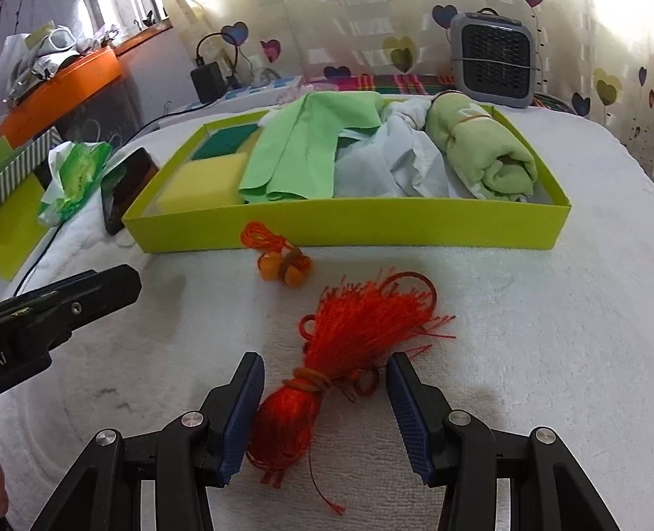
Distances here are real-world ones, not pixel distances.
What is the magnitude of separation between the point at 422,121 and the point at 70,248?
14.06 inches

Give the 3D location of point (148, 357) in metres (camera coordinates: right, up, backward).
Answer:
(-0.098, -0.050, -0.141)

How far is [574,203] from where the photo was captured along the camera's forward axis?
6.78 inches

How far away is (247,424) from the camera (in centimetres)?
8.6

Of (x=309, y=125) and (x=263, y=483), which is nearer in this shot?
(x=263, y=483)

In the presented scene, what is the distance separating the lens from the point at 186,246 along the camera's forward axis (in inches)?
7.25

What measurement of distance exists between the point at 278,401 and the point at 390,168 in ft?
0.441

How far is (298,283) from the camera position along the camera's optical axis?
0.156 metres

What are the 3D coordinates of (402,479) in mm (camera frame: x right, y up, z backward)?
(28, -79, -90)

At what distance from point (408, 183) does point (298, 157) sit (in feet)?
0.216

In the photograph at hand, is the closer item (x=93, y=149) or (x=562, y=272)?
(x=562, y=272)

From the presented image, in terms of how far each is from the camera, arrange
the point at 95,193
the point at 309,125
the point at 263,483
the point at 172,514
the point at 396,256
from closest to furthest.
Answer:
the point at 172,514 < the point at 263,483 < the point at 396,256 < the point at 309,125 < the point at 95,193

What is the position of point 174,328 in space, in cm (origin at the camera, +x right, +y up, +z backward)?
(-8.5, -3.4, -15.2)

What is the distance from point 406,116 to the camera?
19.3 centimetres

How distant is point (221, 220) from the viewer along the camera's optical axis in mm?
161

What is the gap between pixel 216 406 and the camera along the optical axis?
7.9cm

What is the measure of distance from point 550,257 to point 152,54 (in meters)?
0.705

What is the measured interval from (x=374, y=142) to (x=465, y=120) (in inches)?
2.70

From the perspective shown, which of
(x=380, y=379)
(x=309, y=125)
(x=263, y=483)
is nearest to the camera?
(x=263, y=483)

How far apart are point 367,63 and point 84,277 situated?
522mm

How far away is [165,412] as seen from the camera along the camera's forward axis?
11.9 cm

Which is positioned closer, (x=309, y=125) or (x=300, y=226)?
(x=300, y=226)

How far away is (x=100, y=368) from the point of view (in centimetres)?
13.9
